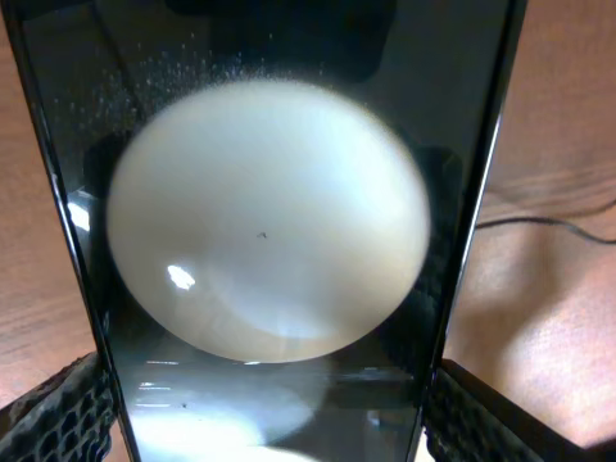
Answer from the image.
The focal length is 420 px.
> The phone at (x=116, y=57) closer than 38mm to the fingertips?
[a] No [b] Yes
a
